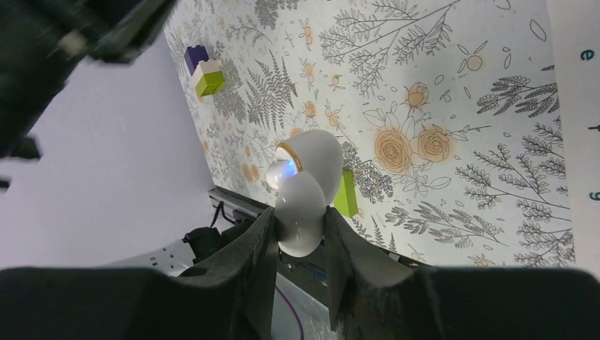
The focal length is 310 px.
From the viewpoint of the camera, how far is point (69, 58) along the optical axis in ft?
0.62

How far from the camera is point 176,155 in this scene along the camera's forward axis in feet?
2.75

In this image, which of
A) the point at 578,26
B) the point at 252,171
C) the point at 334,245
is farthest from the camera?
the point at 252,171

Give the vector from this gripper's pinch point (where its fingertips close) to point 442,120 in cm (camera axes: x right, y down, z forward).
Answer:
(10.1, -5.7, 6.9)

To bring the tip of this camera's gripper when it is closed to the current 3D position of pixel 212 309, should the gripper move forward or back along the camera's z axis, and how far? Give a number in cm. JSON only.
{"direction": "back", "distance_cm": 10.0}

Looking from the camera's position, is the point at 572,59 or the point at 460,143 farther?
the point at 460,143

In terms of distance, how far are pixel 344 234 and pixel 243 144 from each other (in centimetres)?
46.4

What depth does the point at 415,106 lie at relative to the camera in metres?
0.23

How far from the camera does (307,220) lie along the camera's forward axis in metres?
0.13

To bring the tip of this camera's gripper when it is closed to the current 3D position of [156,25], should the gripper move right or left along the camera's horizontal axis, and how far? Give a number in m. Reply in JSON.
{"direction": "left", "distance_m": 0.104}

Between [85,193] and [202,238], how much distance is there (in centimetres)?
38.5

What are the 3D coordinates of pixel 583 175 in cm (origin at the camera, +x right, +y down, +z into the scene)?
(15.0, 0.1, 16.2)

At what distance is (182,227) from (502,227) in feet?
2.71

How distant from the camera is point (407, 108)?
240mm

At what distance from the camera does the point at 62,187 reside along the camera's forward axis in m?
0.71

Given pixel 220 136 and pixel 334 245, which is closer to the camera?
pixel 334 245

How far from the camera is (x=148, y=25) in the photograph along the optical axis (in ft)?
0.70

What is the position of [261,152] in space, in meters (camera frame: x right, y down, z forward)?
(-0.066, -0.033, 0.491)

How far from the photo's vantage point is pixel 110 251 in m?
0.78

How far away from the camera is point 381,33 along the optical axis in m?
0.24

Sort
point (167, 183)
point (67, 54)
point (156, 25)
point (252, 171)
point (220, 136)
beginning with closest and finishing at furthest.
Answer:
point (67, 54) < point (156, 25) < point (252, 171) < point (220, 136) < point (167, 183)

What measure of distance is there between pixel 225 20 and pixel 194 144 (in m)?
0.48

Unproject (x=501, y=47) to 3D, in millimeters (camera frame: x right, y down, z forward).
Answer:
(114, -72, 174)

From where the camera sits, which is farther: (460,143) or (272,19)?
(272,19)

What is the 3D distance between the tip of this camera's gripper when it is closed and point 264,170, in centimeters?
36.6

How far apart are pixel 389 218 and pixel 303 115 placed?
153 millimetres

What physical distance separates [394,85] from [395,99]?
1.1cm
